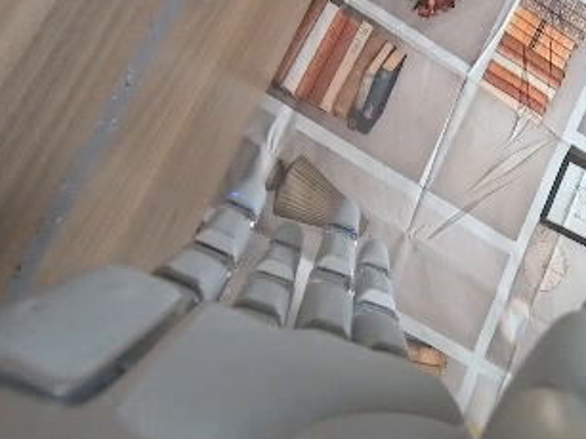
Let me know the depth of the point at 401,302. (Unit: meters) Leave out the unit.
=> 0.531
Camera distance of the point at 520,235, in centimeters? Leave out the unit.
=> 52.8
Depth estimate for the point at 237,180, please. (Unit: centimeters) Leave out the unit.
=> 54.8
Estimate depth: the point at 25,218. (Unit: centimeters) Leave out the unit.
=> 23.8
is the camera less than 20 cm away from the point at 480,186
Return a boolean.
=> false
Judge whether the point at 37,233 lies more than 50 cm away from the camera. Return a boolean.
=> false
